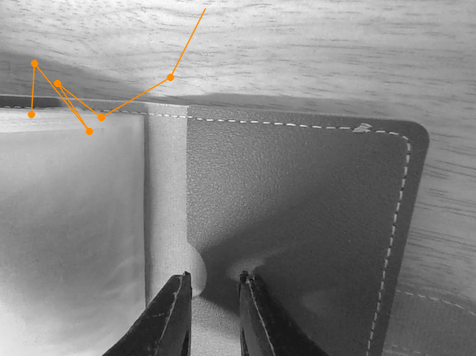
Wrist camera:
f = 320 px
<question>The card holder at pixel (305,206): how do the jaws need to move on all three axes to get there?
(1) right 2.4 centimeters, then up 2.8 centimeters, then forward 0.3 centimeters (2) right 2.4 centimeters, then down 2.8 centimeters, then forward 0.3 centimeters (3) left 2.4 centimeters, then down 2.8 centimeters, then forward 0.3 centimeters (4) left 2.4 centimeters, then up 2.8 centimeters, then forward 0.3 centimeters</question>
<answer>1</answer>
